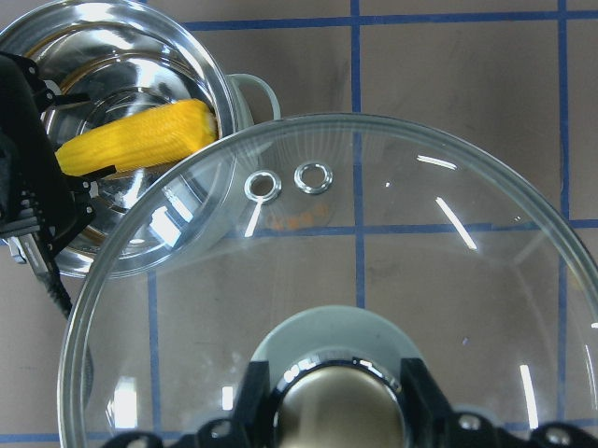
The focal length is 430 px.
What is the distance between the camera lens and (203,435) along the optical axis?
0.109 metres

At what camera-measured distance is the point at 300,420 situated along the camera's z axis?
129 millimetres

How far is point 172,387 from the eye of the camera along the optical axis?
0.469m

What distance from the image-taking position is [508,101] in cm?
48.6

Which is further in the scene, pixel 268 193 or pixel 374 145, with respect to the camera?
pixel 268 193

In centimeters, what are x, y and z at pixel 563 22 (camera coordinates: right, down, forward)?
(29.0, -22.3, 48.0)

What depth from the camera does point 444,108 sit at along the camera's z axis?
48.7cm

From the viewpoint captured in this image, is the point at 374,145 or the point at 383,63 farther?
the point at 383,63

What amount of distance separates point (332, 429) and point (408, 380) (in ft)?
0.090

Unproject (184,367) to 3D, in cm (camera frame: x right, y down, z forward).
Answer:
(-12.9, 15.7, 46.3)

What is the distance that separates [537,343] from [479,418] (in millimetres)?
435

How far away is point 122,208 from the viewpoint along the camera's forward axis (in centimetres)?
44.7

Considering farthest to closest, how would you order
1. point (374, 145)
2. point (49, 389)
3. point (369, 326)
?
point (49, 389), point (374, 145), point (369, 326)

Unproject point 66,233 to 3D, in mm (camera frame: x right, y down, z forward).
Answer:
(-172, 9, 311)

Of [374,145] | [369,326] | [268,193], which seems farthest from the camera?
[268,193]

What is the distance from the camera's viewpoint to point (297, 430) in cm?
12.8

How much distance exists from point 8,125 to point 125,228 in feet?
0.409

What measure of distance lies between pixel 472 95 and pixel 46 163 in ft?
1.394

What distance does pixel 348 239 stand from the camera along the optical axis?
49.3cm

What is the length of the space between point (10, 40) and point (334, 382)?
1.307ft

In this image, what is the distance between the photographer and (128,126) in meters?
0.400

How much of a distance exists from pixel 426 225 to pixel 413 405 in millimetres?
381

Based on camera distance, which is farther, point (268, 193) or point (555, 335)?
point (555, 335)
